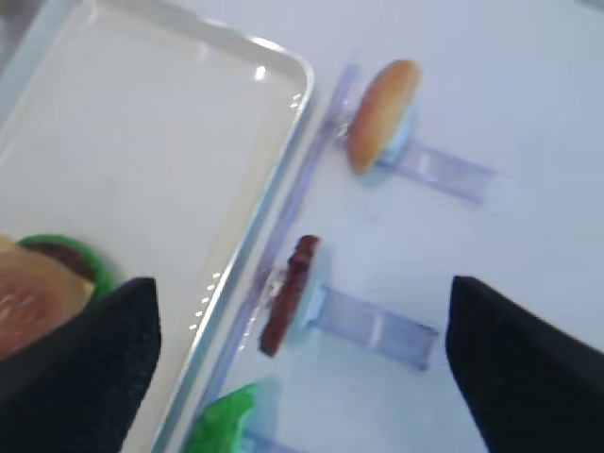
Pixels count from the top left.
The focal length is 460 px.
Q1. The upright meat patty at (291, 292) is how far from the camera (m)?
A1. 0.301 meters

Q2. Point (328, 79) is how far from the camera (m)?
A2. 0.433 meters

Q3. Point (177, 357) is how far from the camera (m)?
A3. 0.381 meters

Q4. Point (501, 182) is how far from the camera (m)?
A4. 0.416 meters

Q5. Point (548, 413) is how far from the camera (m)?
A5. 0.077 meters

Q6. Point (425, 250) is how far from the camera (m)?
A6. 0.405 meters

